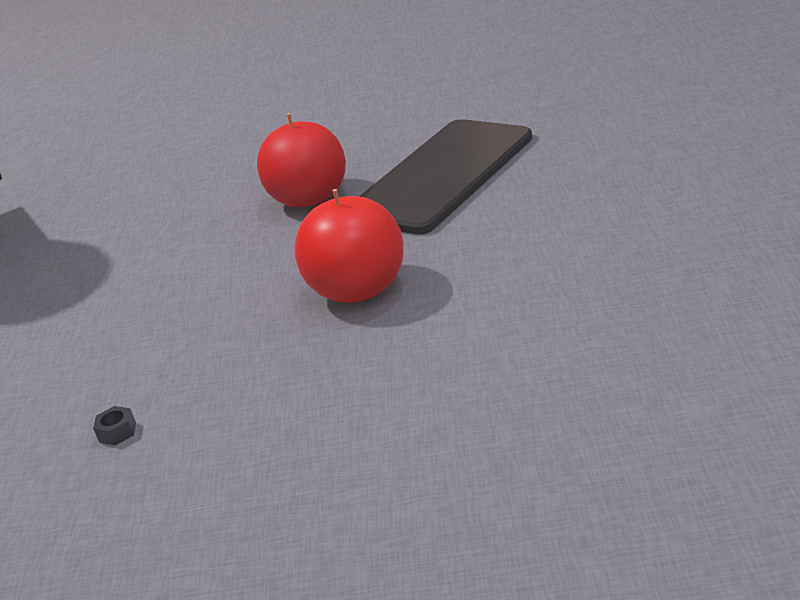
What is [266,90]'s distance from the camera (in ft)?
3.255

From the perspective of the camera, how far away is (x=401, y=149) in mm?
839

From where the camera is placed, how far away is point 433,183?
0.765 meters

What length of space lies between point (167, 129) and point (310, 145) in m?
0.251

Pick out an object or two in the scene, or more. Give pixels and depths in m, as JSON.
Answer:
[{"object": "phone", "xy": [446, 172], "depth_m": 0.775}]

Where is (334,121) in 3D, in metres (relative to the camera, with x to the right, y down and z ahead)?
(-0.053, -0.144, 0.906)

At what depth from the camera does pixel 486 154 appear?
78.7 centimetres

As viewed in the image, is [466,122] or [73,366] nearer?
[73,366]

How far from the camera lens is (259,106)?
96.4cm

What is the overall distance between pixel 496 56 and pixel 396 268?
0.367 m

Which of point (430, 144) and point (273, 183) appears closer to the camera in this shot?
point (273, 183)

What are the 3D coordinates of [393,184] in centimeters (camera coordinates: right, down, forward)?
(-0.4, -8.0, 77.5)

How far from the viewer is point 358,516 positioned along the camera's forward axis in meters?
0.518

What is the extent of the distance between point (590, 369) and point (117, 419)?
25.6cm

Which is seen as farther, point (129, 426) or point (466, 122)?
point (466, 122)

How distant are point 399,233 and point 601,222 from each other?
132mm

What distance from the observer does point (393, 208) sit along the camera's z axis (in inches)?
29.34

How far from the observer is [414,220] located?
0.726 metres
